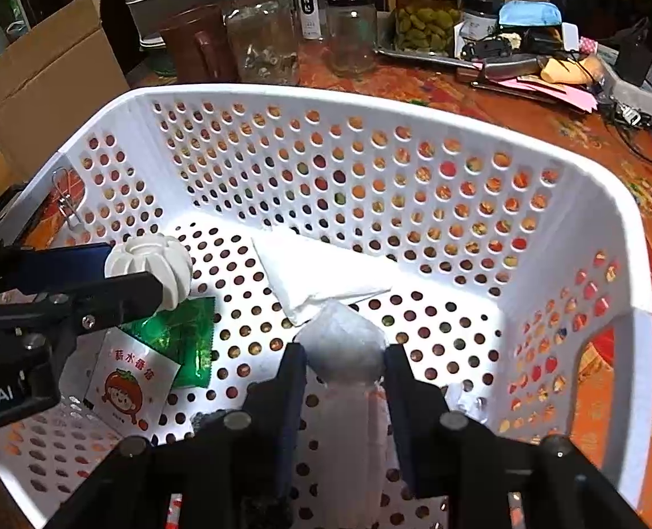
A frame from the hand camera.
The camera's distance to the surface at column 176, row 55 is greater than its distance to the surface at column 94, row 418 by 181 millimetres.
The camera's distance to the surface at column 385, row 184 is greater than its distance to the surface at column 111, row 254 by 40 millimetres.
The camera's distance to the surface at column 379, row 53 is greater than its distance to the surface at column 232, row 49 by 52 millimetres.
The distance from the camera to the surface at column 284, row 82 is 367 millimetres.
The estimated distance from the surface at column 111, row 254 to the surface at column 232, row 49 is 316 millimetres.
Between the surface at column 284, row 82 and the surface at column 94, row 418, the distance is 379 millimetres.
